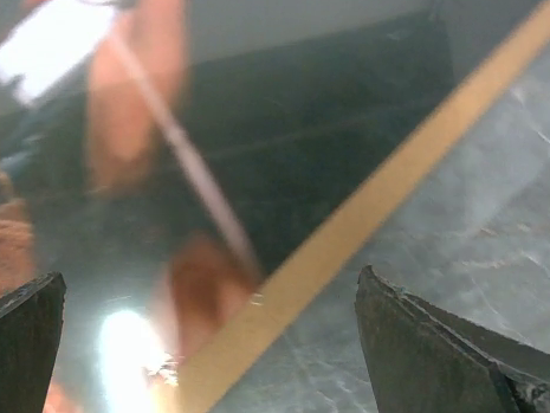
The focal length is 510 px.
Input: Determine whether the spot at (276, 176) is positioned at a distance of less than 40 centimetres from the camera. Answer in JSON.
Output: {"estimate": true}
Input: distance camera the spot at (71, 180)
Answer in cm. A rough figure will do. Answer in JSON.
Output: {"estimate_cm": 21}
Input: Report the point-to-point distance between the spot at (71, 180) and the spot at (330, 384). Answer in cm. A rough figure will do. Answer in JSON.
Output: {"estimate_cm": 13}
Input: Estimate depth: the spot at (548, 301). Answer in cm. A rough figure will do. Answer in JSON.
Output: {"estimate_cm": 18}
